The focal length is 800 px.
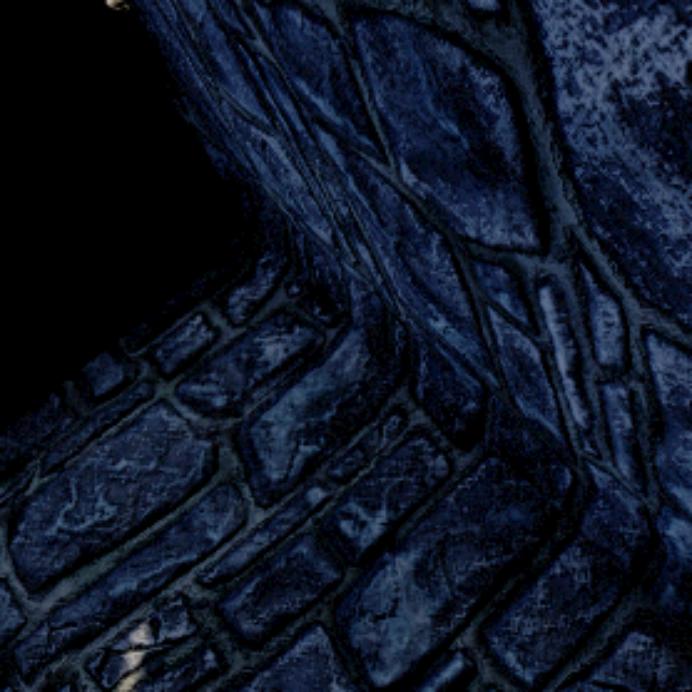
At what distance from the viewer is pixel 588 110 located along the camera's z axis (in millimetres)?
1526

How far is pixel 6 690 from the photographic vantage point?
4284mm

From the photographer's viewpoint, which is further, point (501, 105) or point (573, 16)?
point (501, 105)

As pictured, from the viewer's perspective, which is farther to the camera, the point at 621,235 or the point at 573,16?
the point at 621,235

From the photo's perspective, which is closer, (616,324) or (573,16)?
(573,16)

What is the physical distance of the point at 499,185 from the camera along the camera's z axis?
2091 millimetres

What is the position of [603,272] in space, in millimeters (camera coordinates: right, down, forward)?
(631, -174, 1901)

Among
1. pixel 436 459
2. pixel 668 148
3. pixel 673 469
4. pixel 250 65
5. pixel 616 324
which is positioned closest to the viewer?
pixel 668 148

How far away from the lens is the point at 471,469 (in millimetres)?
3944

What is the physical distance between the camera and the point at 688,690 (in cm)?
298

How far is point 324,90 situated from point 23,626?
11.1 ft

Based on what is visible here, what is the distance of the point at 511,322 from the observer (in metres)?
2.73

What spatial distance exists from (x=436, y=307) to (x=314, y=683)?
1848 mm

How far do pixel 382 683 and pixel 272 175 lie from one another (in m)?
2.68

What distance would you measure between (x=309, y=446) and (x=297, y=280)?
1191 millimetres

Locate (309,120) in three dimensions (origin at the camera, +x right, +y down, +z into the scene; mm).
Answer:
(-115, -836, 3171)

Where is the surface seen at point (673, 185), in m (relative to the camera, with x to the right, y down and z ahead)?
(0.61, -0.29, 1.44)

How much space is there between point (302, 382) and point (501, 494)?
1499mm

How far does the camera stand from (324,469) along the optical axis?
4.36 meters

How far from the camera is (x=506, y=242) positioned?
90.6 inches

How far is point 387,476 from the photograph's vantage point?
4.18m

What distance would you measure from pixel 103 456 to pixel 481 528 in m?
2.46

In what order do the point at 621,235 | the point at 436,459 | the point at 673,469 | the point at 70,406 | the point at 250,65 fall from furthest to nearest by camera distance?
the point at 70,406
the point at 436,459
the point at 250,65
the point at 673,469
the point at 621,235
